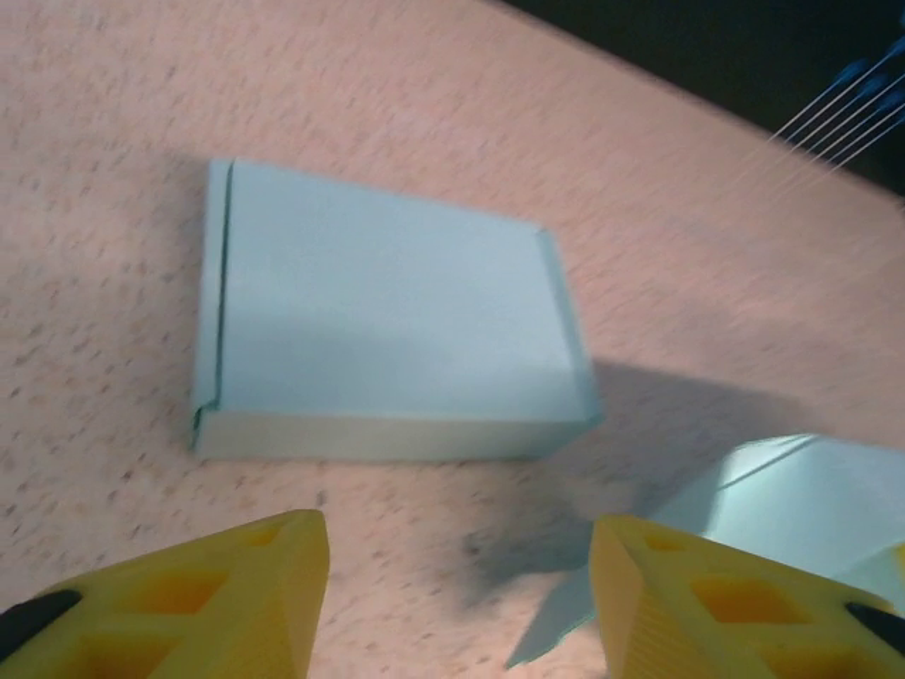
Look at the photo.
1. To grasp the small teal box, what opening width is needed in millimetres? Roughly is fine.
109
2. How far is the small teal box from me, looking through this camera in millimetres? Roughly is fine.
198
